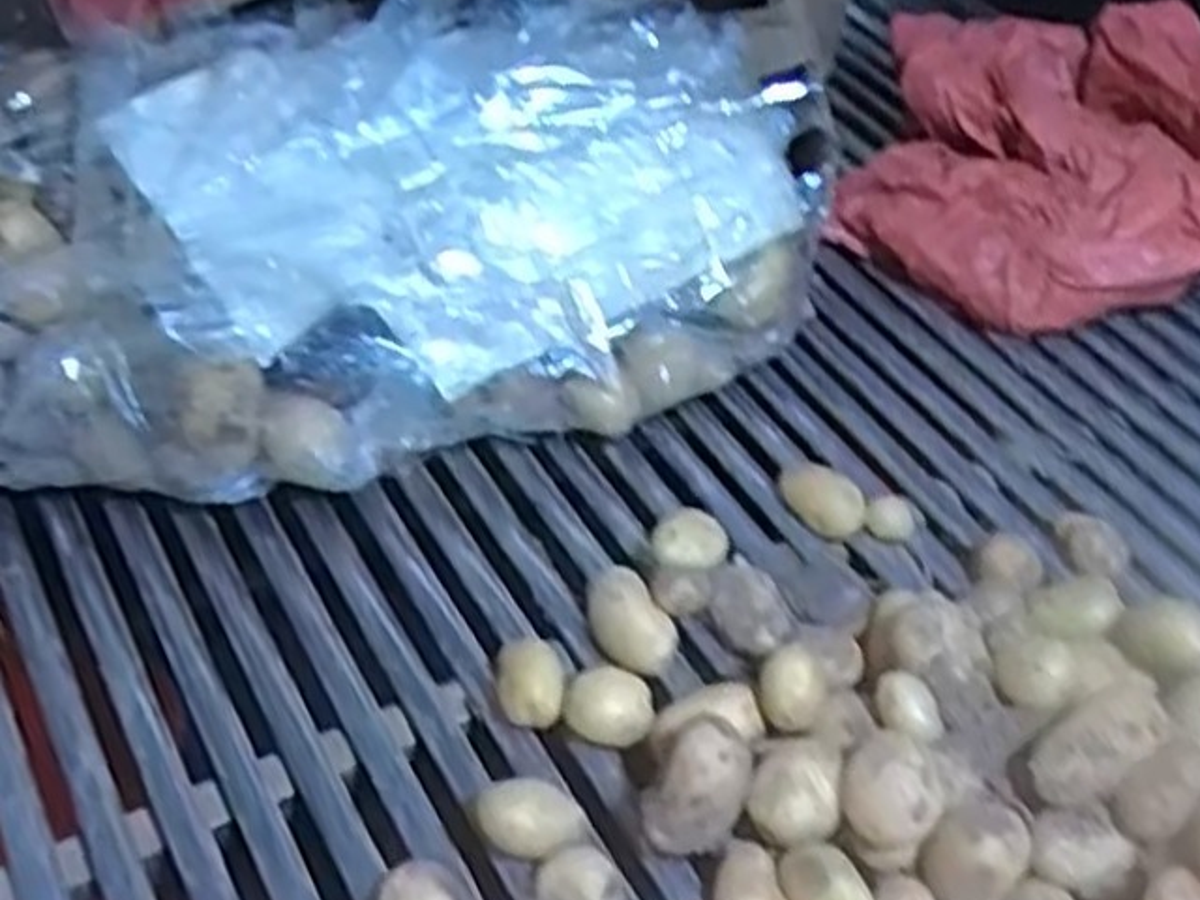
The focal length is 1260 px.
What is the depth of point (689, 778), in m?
0.55
